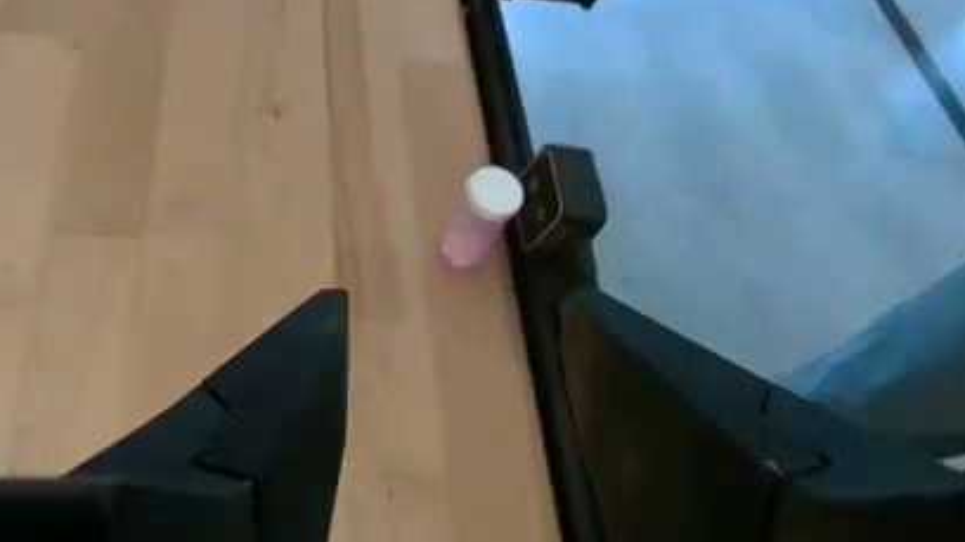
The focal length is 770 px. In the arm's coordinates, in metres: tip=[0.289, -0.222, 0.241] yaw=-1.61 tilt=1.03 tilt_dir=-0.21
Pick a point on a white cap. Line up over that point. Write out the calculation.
White cap: pixel (495, 190)
Going straight down, the gripper lands: below the image
Offset right in the image ≈ 0.090 m
Offset up in the image ≈ 0.174 m
Image right, in the arm's axes = (cos(yaw), sin(yaw)) = (cos(-1.61), sin(-1.61)) = (-0.039, -0.999)
Image up, in the arm's axes = (-sin(yaw), cos(yaw)) = (0.999, -0.039)
Move = offset right * image right + offset up * image up = 0.090 * (-0.039, -0.999) + 0.174 * (0.999, -0.039) = (0.170, -0.097) m
Goal = tip + move = (0.289, -0.222) + (0.170, -0.097) = (0.459, -0.319) m
Distance to move = sqrt(0.170^2 + (-0.097)^2) = 0.196 m
Lined up before the move (within 0.02 m)? 0.196 >= 0.02, so no
